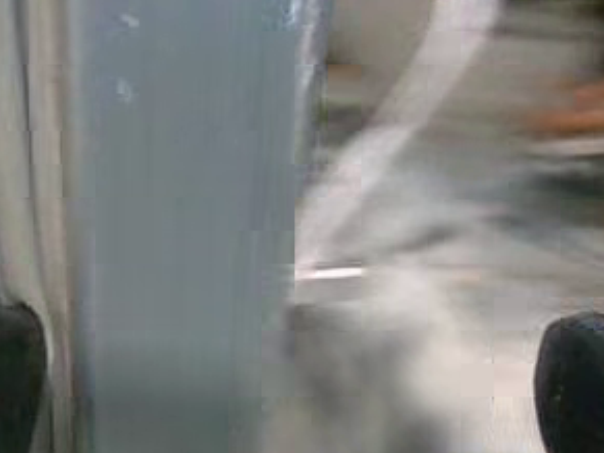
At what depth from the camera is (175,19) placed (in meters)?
0.082

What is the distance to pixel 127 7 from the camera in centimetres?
8.1

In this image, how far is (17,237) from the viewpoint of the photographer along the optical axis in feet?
0.312

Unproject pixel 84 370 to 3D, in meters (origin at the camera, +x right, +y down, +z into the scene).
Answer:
(-0.027, 0.018, 0.101)

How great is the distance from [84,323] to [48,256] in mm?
10

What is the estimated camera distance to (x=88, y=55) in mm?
83

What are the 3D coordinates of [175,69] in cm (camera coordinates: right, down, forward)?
(-1.3, -1.6, 8.5)

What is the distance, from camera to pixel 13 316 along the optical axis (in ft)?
0.289

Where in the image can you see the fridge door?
(187, 215)

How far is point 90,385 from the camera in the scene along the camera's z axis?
10.2cm

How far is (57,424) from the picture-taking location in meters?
0.101

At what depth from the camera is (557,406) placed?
0.101 metres
